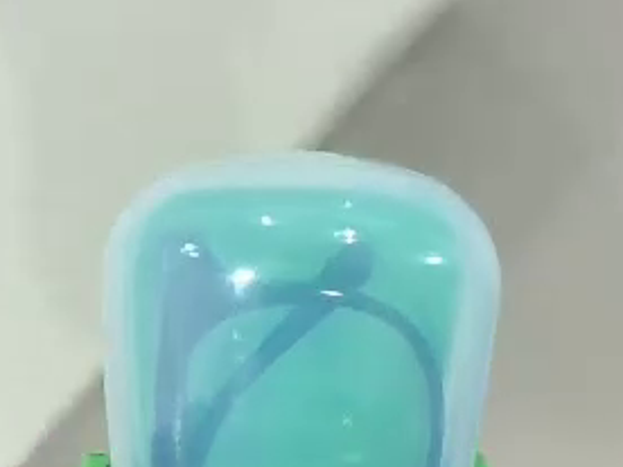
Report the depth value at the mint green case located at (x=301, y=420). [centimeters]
11.4cm.

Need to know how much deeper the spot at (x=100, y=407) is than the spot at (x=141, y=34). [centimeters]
It's 12.1cm deeper.

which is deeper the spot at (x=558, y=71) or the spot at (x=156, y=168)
Probably the spot at (x=558, y=71).

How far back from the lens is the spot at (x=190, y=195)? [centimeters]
I'd say 11.5cm.

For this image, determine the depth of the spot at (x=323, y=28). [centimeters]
23.9cm from the camera.

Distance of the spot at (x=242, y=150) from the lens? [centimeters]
Estimated at 24.2cm.

